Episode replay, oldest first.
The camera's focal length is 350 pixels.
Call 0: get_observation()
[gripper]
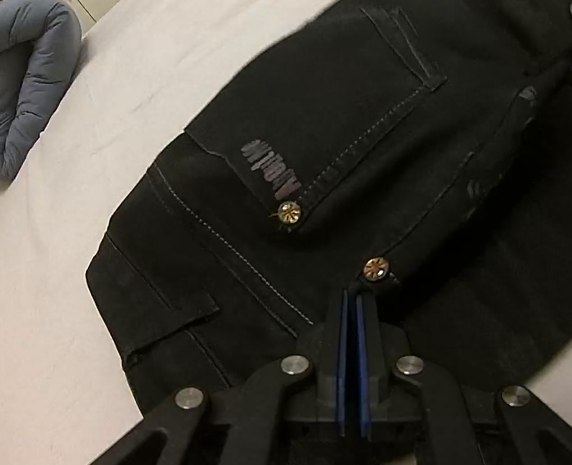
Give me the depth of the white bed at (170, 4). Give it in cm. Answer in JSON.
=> {"estimate_cm": 58.6}
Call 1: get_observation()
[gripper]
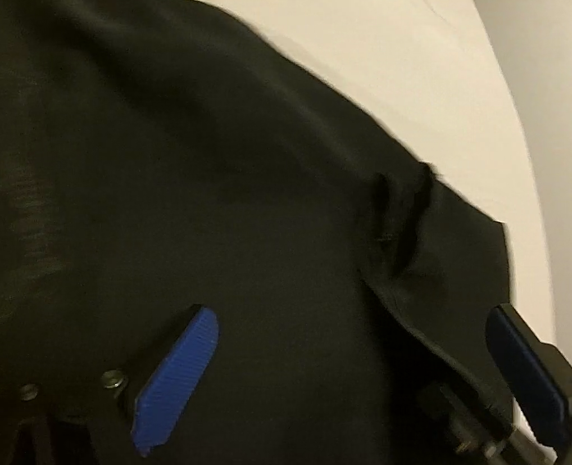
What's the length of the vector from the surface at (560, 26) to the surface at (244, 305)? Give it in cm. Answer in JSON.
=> {"estimate_cm": 208.0}
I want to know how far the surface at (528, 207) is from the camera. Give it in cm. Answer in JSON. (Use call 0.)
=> {"estimate_cm": 12.3}
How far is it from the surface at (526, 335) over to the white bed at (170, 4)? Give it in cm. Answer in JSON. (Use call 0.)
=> {"estimate_cm": 77.9}
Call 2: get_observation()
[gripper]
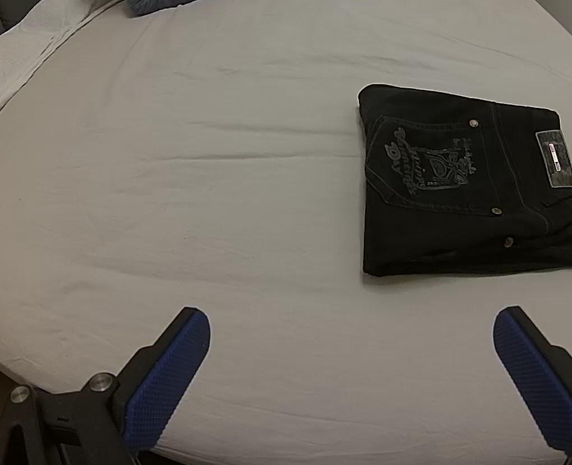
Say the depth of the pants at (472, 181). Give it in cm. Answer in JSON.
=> {"estimate_cm": 35.4}
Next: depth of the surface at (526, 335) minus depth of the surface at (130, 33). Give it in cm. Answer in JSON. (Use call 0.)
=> {"estimate_cm": -52.5}
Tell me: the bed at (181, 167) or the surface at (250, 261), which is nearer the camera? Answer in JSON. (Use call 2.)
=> {"estimate": "surface at (250, 261)"}
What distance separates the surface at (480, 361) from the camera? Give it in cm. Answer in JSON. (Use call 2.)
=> {"estimate_cm": 27.4}
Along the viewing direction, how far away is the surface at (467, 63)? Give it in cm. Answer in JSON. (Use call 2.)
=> {"estimate_cm": 53.9}
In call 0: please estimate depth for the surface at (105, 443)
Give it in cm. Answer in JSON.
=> {"estimate_cm": 21.3}
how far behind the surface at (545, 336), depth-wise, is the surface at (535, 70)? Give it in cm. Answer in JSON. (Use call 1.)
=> {"estimate_cm": 92.2}
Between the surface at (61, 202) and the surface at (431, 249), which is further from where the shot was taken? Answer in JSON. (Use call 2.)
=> {"estimate": "surface at (61, 202)"}
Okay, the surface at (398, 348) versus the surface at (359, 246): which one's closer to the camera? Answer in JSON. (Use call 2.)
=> {"estimate": "surface at (398, 348)"}
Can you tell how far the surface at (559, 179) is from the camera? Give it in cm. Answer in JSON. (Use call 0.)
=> {"estimate_cm": 11.9}
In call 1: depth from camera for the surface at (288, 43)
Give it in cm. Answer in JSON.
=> {"estimate_cm": 20.5}
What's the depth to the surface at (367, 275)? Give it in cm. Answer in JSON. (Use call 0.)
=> {"estimate_cm": 12.6}
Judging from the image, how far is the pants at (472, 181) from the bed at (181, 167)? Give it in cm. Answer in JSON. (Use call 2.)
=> {"estimate_cm": 36.9}
